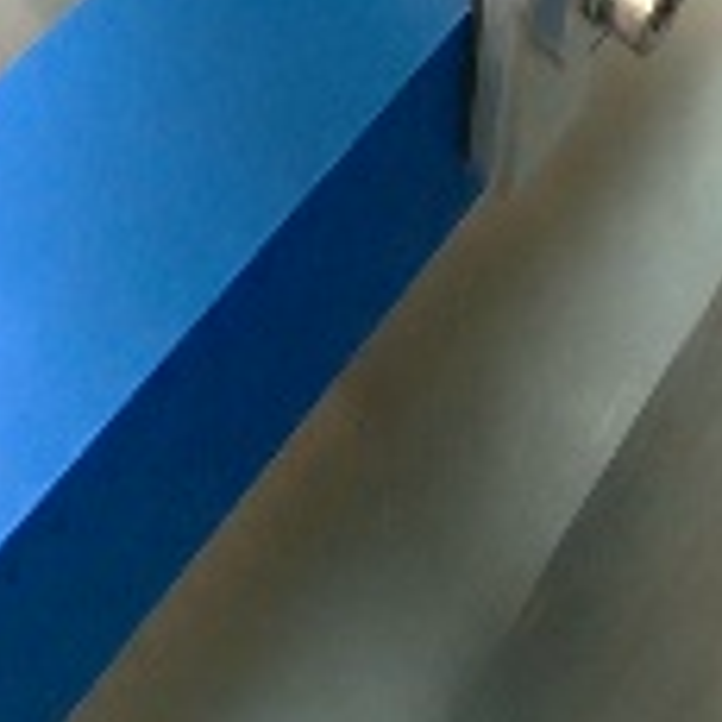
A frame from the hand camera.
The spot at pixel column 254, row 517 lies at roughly 167 mm from the camera.
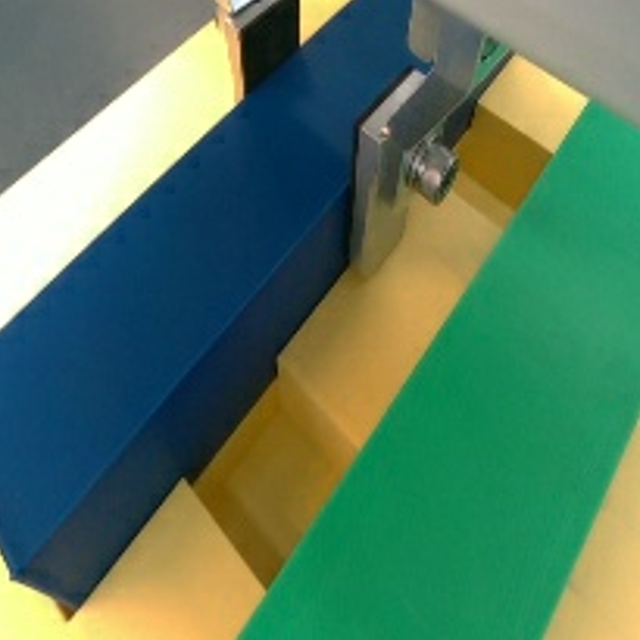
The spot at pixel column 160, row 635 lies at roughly 103 mm from the camera.
